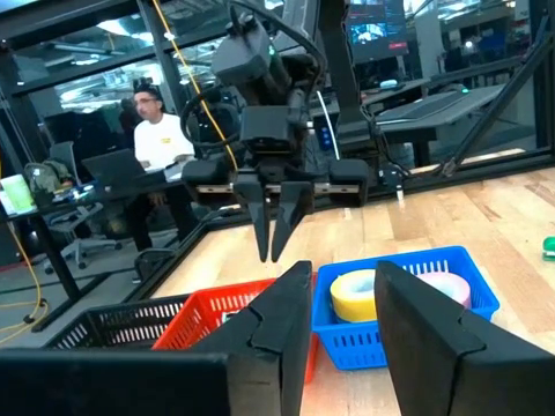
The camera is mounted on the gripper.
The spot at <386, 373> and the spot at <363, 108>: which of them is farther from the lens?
The spot at <363, 108>.
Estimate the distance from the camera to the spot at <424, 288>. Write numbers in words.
Eight centimetres.
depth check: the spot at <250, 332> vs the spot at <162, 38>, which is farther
The spot at <162, 38>.
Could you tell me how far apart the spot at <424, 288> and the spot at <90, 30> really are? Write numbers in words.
Four hundred seven centimetres.
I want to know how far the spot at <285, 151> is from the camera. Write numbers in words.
Thirty-eight centimetres.
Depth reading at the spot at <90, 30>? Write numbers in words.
Three hundred forty-four centimetres.
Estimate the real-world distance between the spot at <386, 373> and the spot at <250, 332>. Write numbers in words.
Thirty centimetres.
